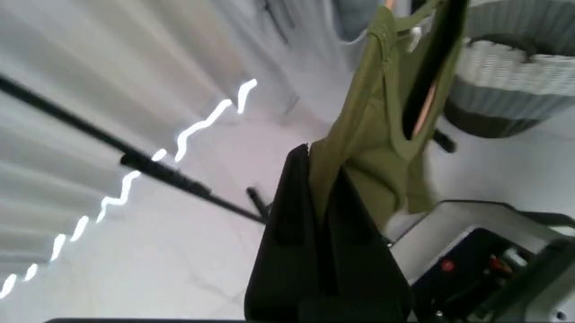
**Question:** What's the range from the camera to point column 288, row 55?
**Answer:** 23 in

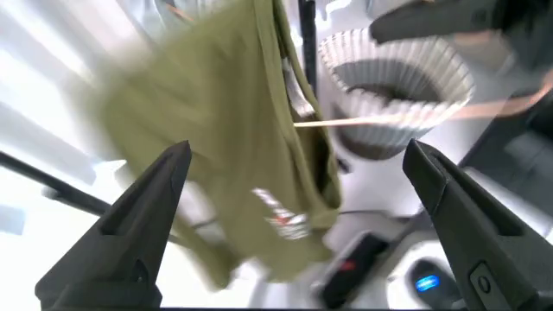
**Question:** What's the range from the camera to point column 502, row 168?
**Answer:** 18 in

